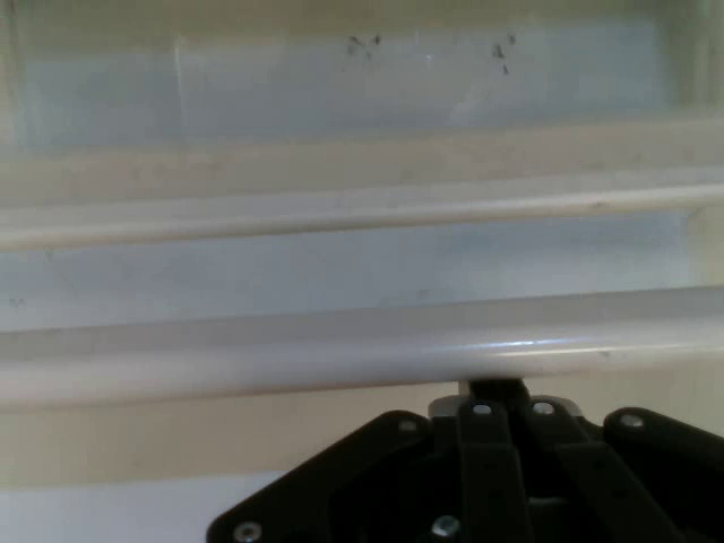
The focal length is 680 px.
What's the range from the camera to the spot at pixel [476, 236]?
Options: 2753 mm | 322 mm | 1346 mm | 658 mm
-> 322 mm
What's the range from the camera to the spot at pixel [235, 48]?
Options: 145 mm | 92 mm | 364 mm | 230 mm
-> 364 mm
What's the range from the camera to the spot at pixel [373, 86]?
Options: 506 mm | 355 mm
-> 355 mm
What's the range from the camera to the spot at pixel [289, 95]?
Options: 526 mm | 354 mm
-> 354 mm
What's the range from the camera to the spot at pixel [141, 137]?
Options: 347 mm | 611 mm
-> 347 mm
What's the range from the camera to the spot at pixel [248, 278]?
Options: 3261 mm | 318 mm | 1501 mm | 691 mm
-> 318 mm
